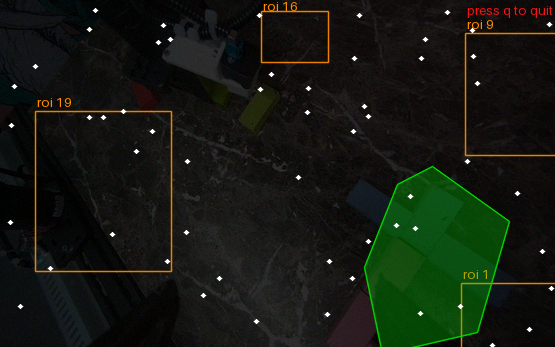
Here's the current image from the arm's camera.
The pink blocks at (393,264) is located 156 millimeters from the end effector's fingertips.
